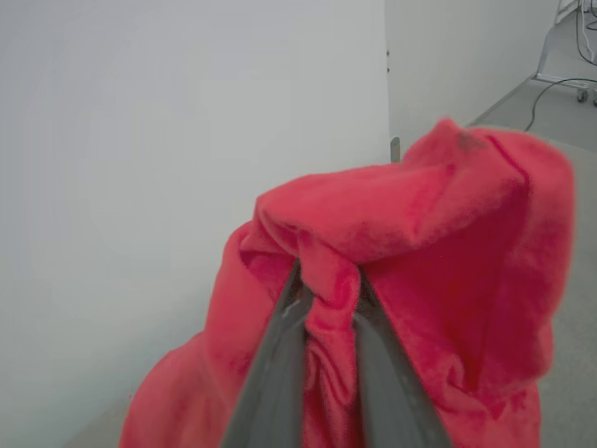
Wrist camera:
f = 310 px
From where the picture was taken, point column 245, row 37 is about 15.4 inches away.
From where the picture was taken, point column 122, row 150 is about 15.1 inches away.
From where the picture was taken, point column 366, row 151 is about 25.5 inches away.
